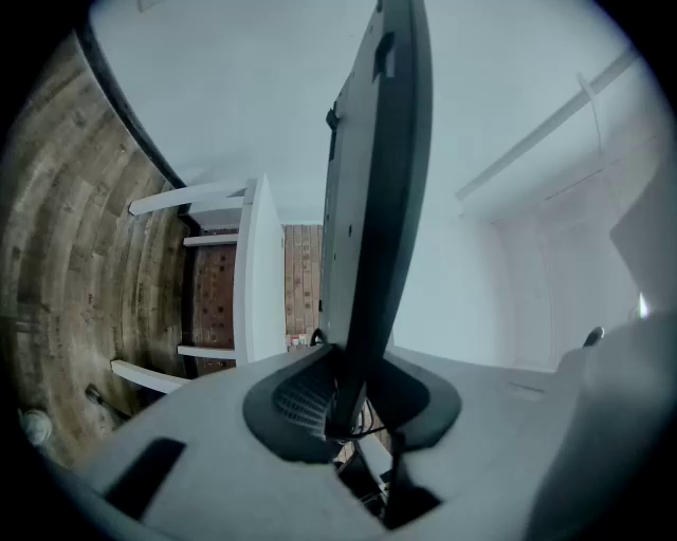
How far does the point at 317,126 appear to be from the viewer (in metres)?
0.613

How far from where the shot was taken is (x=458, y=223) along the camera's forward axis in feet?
4.454

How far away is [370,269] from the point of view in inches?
2.40

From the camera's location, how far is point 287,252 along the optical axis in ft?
3.671

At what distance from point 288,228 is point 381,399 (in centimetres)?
123.9

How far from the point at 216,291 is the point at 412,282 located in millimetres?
1366

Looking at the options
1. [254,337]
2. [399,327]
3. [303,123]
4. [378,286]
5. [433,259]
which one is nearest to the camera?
[378,286]

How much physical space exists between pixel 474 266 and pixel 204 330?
2.257 metres

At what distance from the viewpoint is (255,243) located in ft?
1.579

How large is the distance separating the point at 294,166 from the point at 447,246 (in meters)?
1.412

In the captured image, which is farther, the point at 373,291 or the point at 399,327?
the point at 399,327

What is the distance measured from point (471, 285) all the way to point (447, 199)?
814mm

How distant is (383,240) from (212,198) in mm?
857

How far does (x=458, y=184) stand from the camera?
3.163ft

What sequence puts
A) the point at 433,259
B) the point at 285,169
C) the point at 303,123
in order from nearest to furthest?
1. the point at 303,123
2. the point at 285,169
3. the point at 433,259

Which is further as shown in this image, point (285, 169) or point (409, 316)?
point (409, 316)

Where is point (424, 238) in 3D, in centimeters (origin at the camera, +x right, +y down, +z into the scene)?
(70.9, -27.0, 127.6)

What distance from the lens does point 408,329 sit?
103.9 cm

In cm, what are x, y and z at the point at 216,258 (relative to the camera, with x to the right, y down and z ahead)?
(-85.8, -7.6, 92.1)

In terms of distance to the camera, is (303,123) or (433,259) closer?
(303,123)

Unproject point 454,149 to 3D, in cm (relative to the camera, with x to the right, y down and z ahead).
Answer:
(66.4, -71.5, 69.7)

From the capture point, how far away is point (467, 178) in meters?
0.895

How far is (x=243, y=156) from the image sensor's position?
680mm
